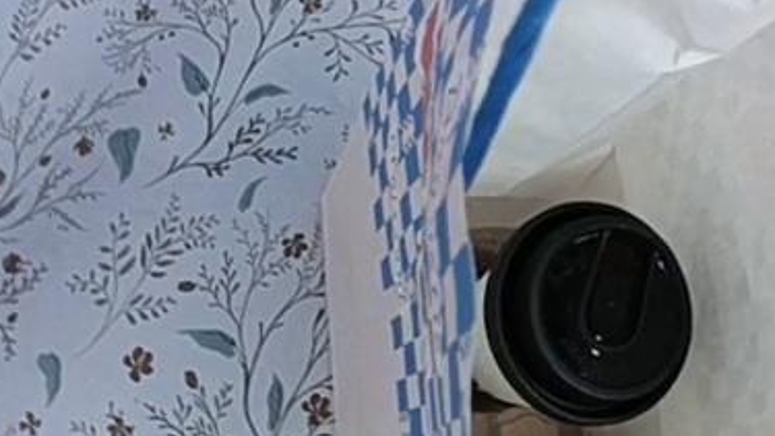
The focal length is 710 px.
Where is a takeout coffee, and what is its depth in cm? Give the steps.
Location: (587, 313)
Endpoints: (586, 201), (586, 424)
Size in the image = 424 - 201 = 223 px
Physical size ≈ 8.6 cm
Depth = focal length × physical size / size in the image = 710 × 8.6 / 223 = 27.4 cm
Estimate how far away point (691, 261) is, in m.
0.304
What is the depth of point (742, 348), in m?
0.272
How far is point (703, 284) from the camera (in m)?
0.296
